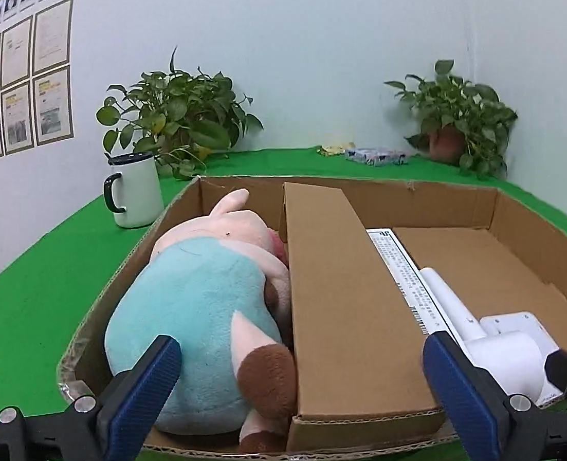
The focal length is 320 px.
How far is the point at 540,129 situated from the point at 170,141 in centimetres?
109.5

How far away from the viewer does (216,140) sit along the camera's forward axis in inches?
34.67

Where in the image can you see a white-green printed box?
(402, 281)

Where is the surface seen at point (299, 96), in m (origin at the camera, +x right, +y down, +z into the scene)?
(0.053, -0.482, 1.064)

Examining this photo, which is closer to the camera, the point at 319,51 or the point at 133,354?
the point at 133,354

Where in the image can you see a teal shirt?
(202, 306)

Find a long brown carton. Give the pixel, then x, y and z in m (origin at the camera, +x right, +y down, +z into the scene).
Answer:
[340,301], at (0.027, 0.034, 0.148)

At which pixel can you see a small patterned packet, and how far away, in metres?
(377, 154), 0.950 metres

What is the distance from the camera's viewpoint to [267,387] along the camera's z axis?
0.341 feet

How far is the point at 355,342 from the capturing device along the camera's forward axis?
0.404ft

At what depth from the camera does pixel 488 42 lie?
0.842 m

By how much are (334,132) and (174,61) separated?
0.654 m

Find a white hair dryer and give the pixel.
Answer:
[479, 323]

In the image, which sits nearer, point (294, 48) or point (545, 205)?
point (545, 205)

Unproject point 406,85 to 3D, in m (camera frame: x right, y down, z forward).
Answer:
(0.454, -0.551, 1.036)

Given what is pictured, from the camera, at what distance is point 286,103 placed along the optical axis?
1.073 m

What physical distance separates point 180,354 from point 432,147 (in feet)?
3.714

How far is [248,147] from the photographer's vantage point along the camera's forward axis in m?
1.137

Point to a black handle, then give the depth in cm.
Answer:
(109, 192), 44.6 cm

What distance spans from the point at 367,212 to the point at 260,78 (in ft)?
2.684

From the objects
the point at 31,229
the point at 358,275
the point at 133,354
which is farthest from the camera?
the point at 31,229

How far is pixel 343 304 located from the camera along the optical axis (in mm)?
147

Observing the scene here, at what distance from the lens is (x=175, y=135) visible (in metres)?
0.840
